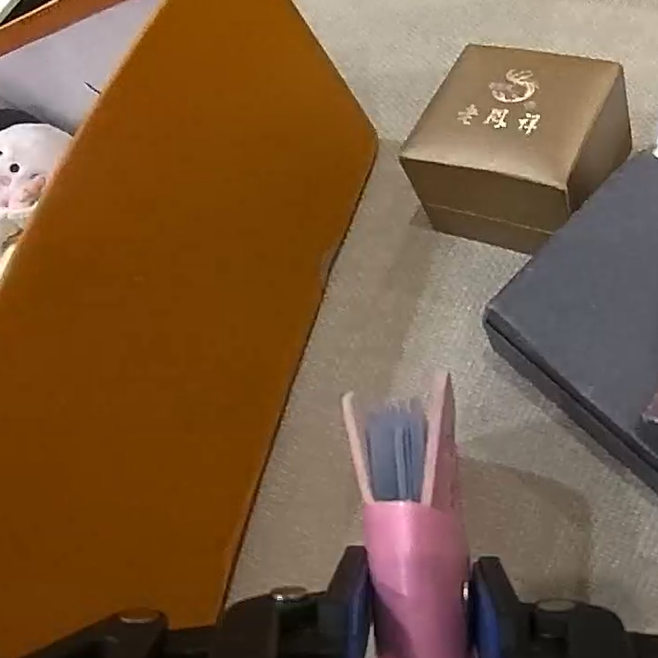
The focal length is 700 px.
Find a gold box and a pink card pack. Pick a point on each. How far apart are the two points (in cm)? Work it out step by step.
Gold box: pixel (516, 142), depth ≈ 19.3 cm
Pink card pack: pixel (415, 524), depth ≈ 12.4 cm
Gap across the image ≈ 10.3 cm
Depth gap = 19.3 − 12.4 = 6.9 cm
Total distance = √(gap across the image² + depth gap²) = √(10.3² + 6.9²) = 12.4 cm
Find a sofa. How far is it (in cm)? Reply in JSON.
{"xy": [428, 303], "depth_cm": 23.4}
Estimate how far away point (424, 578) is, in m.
0.122
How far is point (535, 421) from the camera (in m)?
0.206
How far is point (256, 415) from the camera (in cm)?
21.8
